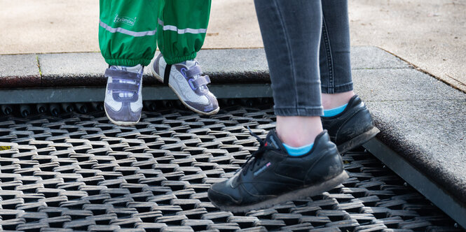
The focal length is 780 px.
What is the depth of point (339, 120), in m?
1.539
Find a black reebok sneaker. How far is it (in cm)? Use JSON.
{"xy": [279, 176], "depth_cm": 139.3}
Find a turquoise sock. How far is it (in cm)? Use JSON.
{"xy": [298, 149], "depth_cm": 138.2}
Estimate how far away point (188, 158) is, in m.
1.666
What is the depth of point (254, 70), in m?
2.027
